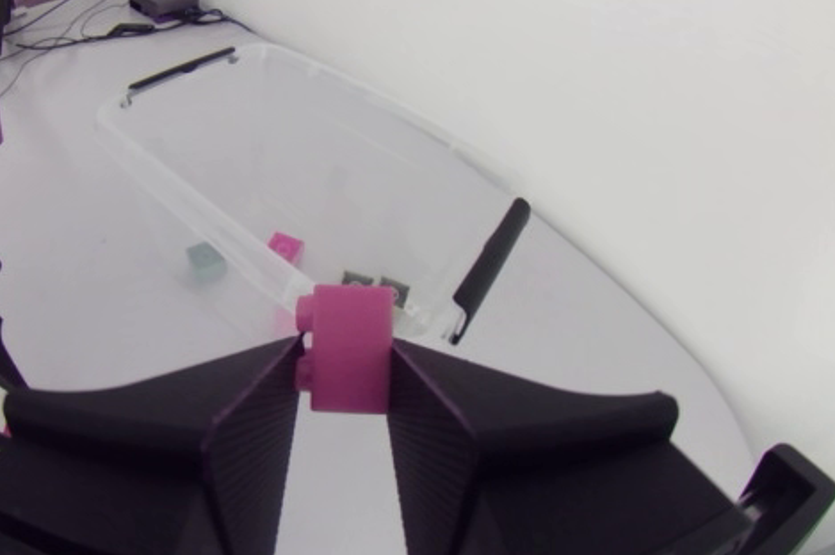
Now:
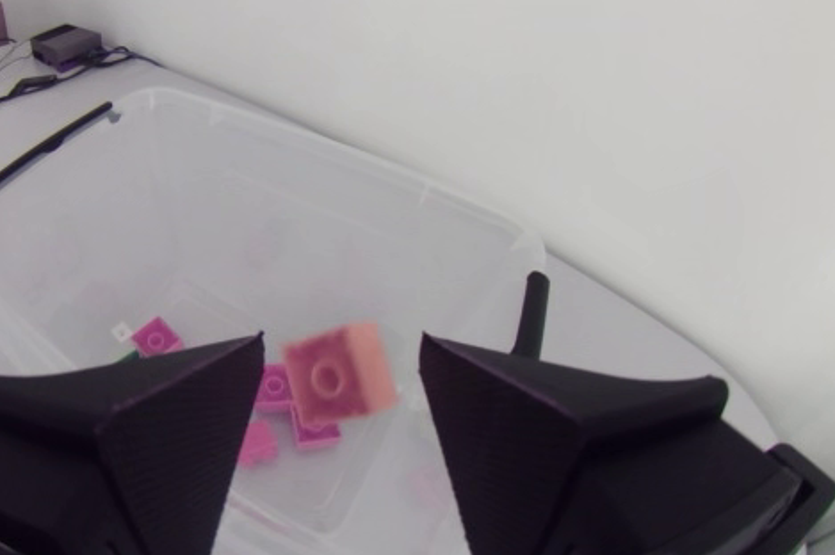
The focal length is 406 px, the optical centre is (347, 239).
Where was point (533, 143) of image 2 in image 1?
[562, 138]
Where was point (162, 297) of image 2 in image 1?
[244, 209]
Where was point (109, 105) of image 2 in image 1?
[232, 50]
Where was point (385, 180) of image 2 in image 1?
[428, 129]
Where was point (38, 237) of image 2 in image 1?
[162, 134]
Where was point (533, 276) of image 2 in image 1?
[518, 200]
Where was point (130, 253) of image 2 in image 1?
[224, 166]
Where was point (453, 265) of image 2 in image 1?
[469, 199]
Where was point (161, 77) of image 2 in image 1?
[251, 41]
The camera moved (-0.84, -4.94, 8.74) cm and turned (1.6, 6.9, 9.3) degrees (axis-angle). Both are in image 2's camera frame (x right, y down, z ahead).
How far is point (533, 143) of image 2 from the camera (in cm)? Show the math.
Match in image 1: (562, 138)
Lens distortion: too large to triangulate
Estimated depth ~ 41.0 cm
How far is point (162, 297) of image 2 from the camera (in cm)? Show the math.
Match in image 1: (244, 209)
Lens distortion: too large to triangulate
Estimated depth ~ 33.6 cm
